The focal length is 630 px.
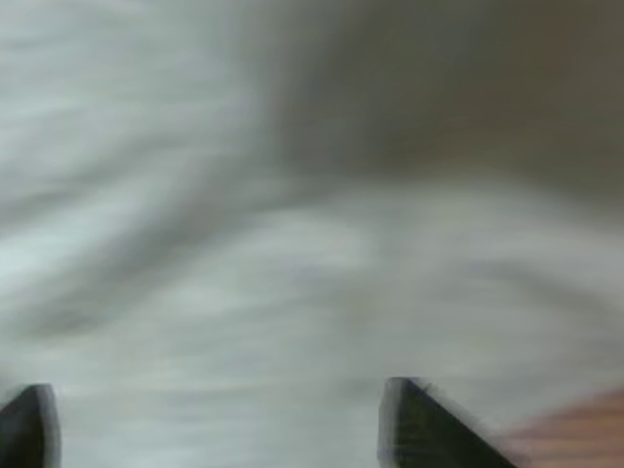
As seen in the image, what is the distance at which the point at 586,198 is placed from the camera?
16.8 centimetres

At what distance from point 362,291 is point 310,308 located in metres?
0.016

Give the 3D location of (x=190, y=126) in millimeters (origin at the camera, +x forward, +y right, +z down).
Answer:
(182, -36, -32)

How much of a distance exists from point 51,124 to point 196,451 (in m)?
0.114

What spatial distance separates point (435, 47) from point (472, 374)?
8.8 cm

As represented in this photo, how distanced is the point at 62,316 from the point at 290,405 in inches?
3.14

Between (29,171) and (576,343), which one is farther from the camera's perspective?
(29,171)

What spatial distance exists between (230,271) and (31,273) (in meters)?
0.070

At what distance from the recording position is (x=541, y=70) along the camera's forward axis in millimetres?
165

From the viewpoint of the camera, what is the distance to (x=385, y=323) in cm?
18.2

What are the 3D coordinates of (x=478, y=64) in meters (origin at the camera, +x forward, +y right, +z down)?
(0.167, 0.042, -0.044)

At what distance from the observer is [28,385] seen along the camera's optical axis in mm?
207

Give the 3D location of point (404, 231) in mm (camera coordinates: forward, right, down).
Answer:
(177, 24, -1)

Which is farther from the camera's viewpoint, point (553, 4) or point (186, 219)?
point (186, 219)

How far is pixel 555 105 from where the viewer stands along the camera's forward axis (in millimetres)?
165

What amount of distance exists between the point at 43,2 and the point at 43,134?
0.042 metres

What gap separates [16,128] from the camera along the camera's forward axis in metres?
0.193

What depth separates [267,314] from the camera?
0.187m

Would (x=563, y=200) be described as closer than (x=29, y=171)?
Yes

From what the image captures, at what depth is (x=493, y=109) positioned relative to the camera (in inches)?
6.61

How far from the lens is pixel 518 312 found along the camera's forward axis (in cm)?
17.5
